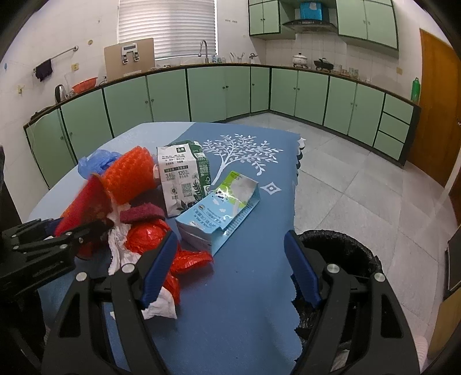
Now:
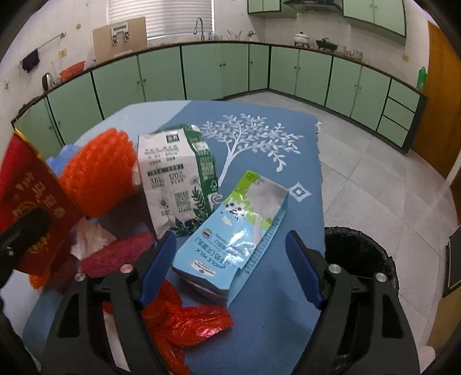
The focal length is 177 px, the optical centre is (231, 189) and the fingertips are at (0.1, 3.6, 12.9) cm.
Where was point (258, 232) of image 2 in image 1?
[236, 210]
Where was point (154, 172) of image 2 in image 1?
[169, 169]
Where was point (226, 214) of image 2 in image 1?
[215, 197]
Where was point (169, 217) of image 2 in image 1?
[177, 200]
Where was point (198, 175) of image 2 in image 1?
[197, 173]
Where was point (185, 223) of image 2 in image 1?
[187, 205]
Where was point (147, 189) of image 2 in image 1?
[163, 181]
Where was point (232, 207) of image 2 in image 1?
[220, 194]
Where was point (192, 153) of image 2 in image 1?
[194, 159]
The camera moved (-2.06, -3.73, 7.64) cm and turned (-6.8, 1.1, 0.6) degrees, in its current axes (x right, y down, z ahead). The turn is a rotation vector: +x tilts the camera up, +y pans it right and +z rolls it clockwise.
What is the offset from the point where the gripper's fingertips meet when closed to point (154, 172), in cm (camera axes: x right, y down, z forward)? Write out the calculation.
Same point in image 1: (169, 169)
Lens distortion: small
Without the rotation = (169, 169) rotated by (6.8, -1.1, -0.6) degrees = (163, 148)
Disparity in y = 148 - 172 = -24 px
Pixels from centre = 148 - 189 = -41 px
Depth = (focal length * move down - pixels from centre * move ahead) / disparity = (177 * (-3.73) - (-41) * 7.64) / (-24) = (-660.21 - (-313.24)) / (-24) = -346.97 / (-24) = 14.5 cm
Right of the camera ≈ -6.8 cm
Down from the camera ≈ -1.5 cm
From the fingertips = (right, down, depth) - fingertips = (-6.8, -1.5, 14.5) - (0.1, 3.6, 12.9) = (-6.9, -5.1, 1.6) cm
Would closing now pinch that exact spot? no
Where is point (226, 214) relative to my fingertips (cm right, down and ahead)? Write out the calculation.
Same point in image 1: (215, 197)
Lens distortion: small
Without the rotation = (215, 197) rotated by (6.8, -1.1, -0.6) degrees = (212, 176)
Disparity in y = 176 - 214 = -38 px
Pixels from centre = 176 - 189 = -13 px
Depth = (focal length * move down - pixels from centre * move ahead) / disparity = (177 * (-3.73) - (-13) * 7.64) / (-38) = (-660.21 - (-99.32)) / (-38) = -560.89 / (-38) = 14.8 cm
Right of the camera = (x - centre x) * depth / focal length = (226 - 231) * 14.8 / 177 = -0.4 cm
Down from the camera = (y - centre y) * depth / focal length = (214 - 189) * 14.8 / 177 = 2.1 cm
From the fingertips = (right, down, depth) - fingertips = (-0.4, 2.1, 14.8) - (0.1, 3.6, 12.9) = (-0.5, -1.5, 1.9) cm
Would closing now pinch that exact spot? no
